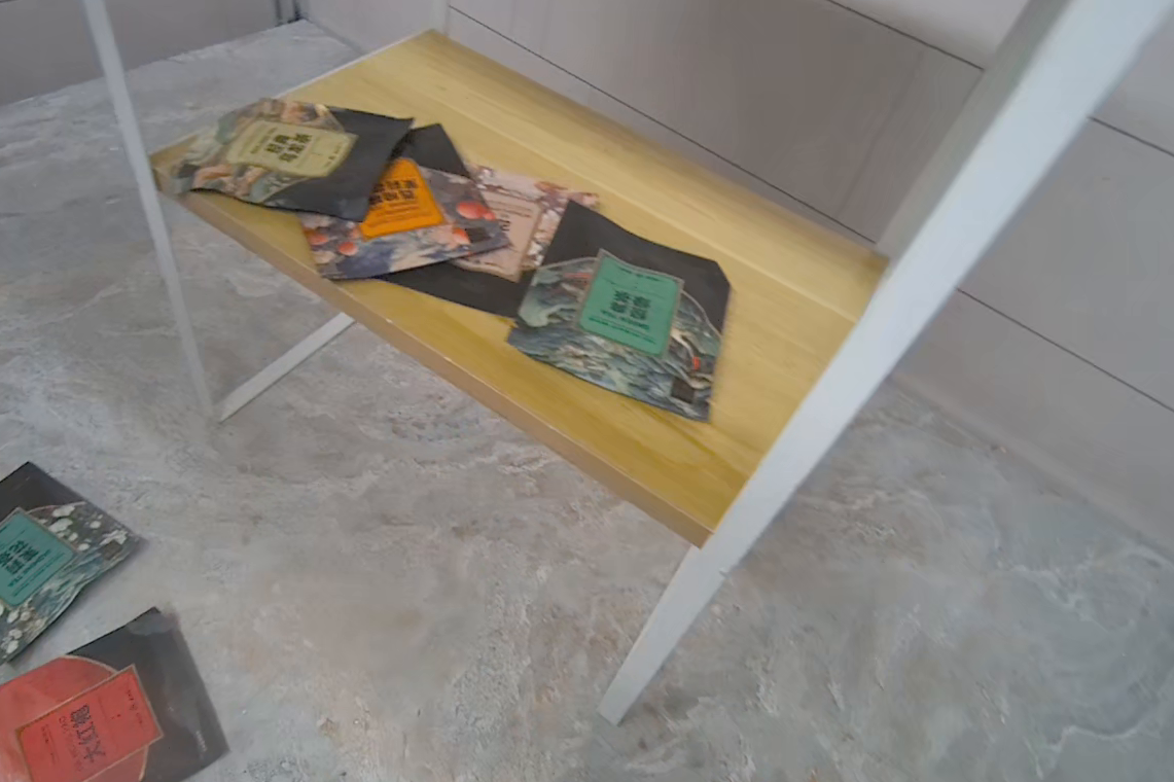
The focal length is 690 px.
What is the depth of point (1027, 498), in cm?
48.8
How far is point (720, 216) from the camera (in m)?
0.346
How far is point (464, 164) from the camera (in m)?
0.330
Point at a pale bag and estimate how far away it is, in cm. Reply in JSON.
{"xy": [518, 215], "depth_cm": 31.6}
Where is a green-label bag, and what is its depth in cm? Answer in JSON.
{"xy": [631, 303], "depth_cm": 28.6}
